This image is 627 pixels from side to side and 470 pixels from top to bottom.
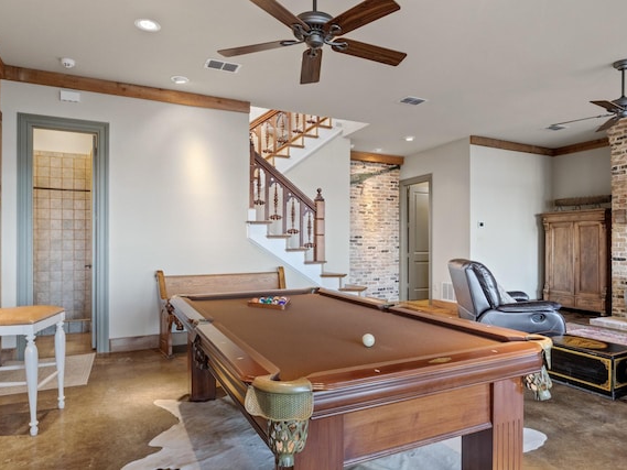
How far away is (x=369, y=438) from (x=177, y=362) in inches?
124

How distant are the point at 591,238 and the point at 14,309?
7462 mm

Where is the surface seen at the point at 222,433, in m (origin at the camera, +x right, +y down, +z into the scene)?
(-0.55, 1.19, 2.52)

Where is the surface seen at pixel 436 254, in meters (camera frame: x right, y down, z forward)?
(2.21, 0.35, 7.40)

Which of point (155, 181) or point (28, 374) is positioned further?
point (155, 181)

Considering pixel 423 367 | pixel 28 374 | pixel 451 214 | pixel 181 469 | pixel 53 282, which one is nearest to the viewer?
pixel 423 367

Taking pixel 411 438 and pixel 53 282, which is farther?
pixel 53 282

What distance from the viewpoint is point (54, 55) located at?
3893 mm

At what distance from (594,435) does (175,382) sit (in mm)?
2988

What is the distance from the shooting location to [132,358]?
422 cm

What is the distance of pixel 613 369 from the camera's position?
2.97 metres

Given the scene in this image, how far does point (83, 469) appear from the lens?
7.03ft

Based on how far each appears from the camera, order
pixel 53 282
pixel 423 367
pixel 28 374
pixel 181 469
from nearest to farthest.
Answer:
pixel 423 367, pixel 181 469, pixel 28 374, pixel 53 282

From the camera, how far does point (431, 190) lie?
757cm

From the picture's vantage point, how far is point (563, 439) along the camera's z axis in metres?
2.38

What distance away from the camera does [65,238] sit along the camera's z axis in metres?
5.47

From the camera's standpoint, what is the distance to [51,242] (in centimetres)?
540

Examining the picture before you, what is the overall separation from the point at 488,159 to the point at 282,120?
3.51 meters

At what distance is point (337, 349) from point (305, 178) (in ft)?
16.3

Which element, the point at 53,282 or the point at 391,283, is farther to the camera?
the point at 391,283

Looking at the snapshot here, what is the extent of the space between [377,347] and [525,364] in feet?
1.81

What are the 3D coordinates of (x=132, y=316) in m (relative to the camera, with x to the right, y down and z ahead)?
(-1.94, 0.88, 4.57)

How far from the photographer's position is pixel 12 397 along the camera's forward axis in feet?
10.5
